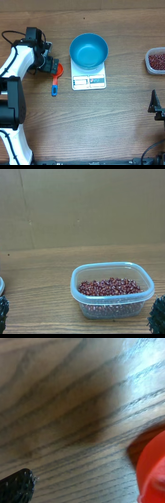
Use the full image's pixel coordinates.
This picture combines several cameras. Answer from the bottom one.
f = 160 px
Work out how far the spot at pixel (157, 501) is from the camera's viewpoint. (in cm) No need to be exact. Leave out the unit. 10
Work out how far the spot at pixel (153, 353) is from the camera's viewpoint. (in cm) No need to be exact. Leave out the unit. 9
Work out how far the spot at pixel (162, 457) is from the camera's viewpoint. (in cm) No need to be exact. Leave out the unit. 7
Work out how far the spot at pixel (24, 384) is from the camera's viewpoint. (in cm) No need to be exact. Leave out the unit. 11
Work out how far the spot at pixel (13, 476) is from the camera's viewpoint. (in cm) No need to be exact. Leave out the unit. 9
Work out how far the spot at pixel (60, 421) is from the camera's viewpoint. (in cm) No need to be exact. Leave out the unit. 11
